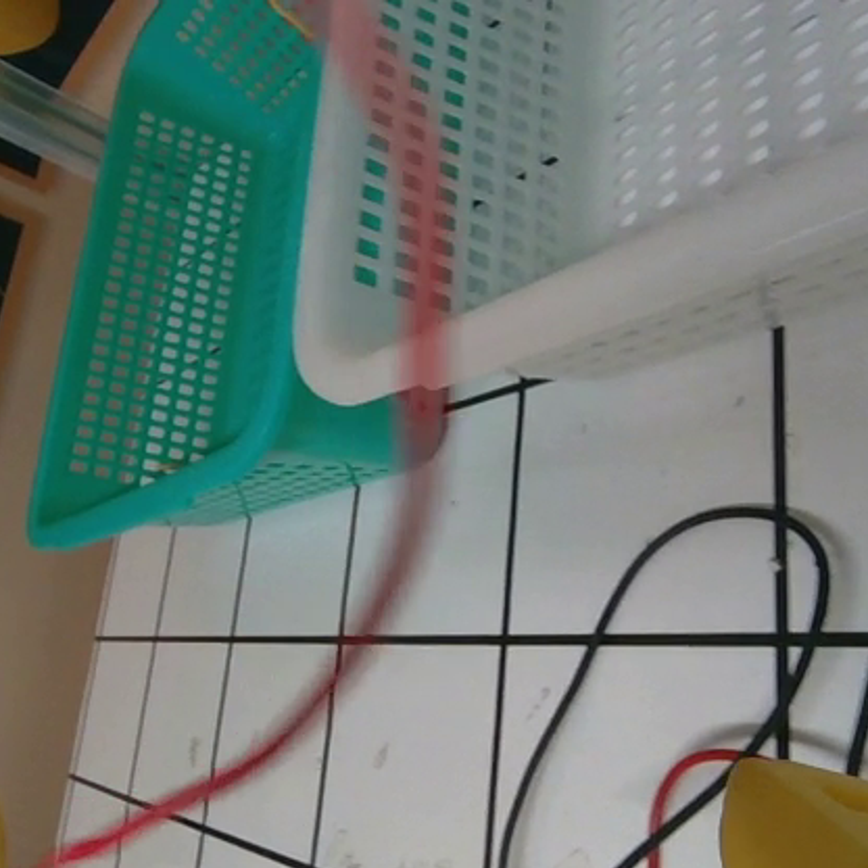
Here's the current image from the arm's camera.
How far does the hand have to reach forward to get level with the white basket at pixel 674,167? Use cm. ~24.0 cm
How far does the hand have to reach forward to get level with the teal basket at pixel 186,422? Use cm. ~41.1 cm
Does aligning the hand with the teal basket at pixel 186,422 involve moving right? no
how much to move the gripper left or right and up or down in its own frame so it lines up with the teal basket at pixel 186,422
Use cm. 9.7 cm to the left, then 10.7 cm down
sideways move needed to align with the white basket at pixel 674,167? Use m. 0.114 m to the right
